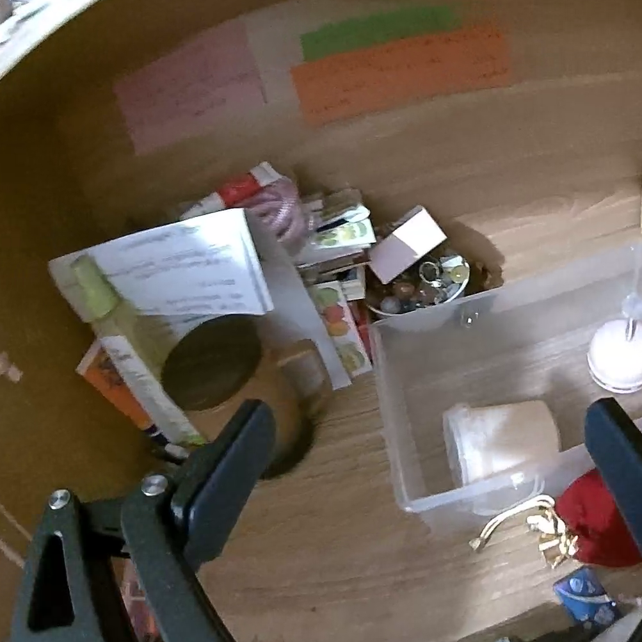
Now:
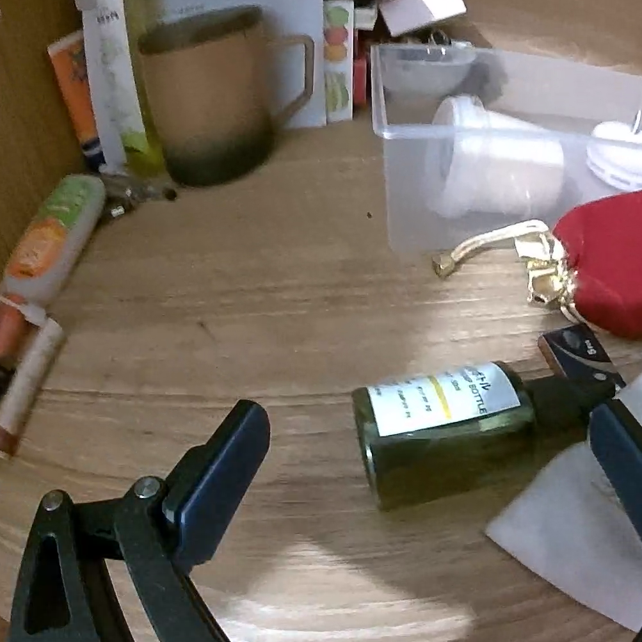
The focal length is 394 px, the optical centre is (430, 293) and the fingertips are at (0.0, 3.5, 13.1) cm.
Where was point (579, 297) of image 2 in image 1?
[580, 556]
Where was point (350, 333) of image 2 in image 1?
[418, 609]
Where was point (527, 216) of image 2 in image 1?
[535, 489]
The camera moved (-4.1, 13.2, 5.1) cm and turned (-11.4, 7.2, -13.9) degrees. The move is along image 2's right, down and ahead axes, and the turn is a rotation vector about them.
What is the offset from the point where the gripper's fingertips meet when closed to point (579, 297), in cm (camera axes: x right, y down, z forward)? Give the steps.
In image 1: (580, 556)
Lens distortion: too large to triangulate
Depth by eye ≈ 17.6 cm
Right of the camera ≈ 7.0 cm
Down from the camera ≈ 0.2 cm
From the fingertips = (right, down, depth) - fingertips = (7.0, 0.2, 17.6) - (0.0, 3.5, 13.1) = (7.0, -3.3, 4.5) cm
Would the fingertips close on that exact spot? no
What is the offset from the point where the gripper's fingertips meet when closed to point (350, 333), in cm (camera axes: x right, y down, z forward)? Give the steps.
In image 1: (418, 609)
Lens distortion: too large to triangulate
Depth by eye ≈ 17.2 cm
Right of the camera = (x - centre x) * depth / focal length = (350 - 430) * 17.2 / 394 = -3.5 cm
Down from the camera = (y - centre y) * depth / focal length = (333 - 293) * 17.2 / 394 = 1.7 cm
From the fingertips = (right, down, depth) - fingertips = (-3.5, 1.7, 17.2) - (0.0, 3.5, 13.1) = (-3.5, -1.8, 4.1) cm
Would the fingertips close on that exact spot? no
